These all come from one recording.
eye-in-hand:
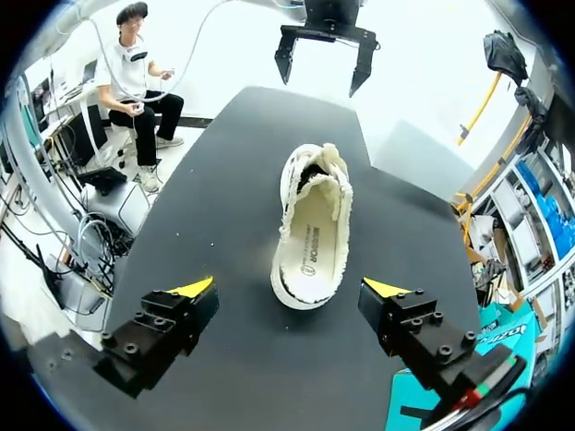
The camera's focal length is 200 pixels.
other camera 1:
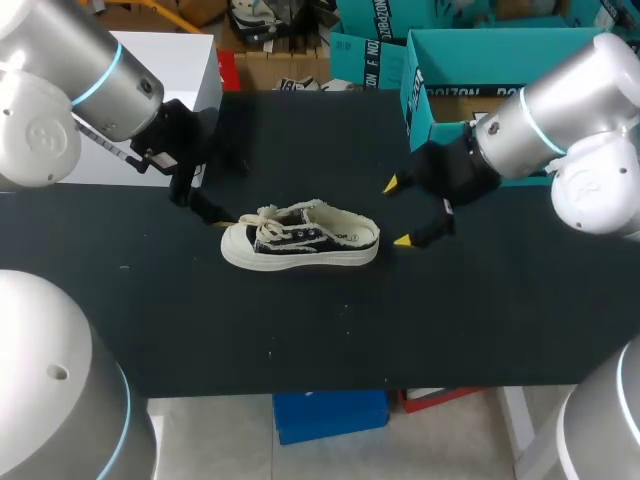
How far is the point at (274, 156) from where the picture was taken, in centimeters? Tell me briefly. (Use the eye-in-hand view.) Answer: About 35.9 centimeters from the camera.
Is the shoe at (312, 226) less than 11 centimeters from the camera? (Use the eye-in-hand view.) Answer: No.
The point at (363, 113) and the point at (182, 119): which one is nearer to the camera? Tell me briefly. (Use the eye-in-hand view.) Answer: It looks like the point at (363, 113) is nearer.
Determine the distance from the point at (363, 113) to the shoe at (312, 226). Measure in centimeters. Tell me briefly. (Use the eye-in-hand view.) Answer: Around 50.9 centimeters.
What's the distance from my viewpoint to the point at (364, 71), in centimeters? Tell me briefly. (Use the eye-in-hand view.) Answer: Around 18.1 centimeters.
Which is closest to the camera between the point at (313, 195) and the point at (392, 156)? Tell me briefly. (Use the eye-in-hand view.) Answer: I'd say the point at (313, 195).
